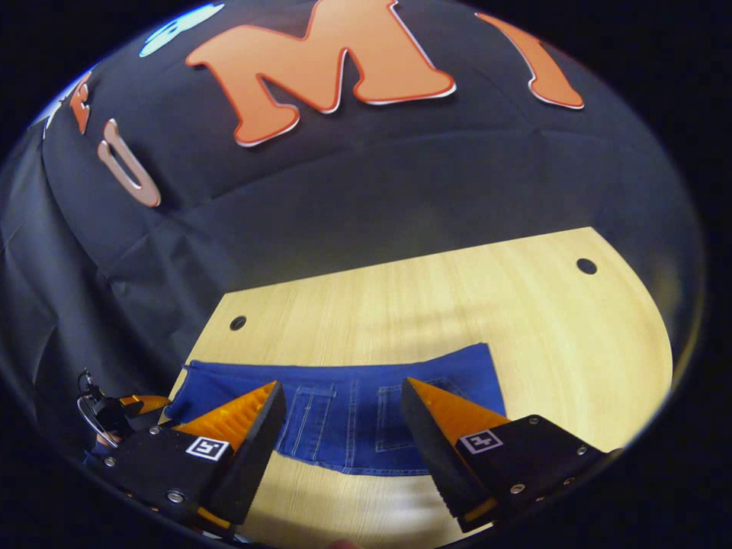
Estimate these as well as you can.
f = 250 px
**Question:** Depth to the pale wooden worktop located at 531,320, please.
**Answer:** Roughly 0.323 meters

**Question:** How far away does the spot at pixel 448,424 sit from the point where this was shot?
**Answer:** Roughly 0.087 meters

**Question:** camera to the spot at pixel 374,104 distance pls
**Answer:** Roughly 0.279 meters

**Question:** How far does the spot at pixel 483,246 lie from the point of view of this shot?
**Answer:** Roughly 0.495 meters

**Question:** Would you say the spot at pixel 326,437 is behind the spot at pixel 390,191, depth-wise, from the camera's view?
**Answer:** No

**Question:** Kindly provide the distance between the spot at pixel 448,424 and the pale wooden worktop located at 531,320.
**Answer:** Roughly 0.329 meters

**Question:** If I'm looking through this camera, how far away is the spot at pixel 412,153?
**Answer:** Roughly 0.345 meters

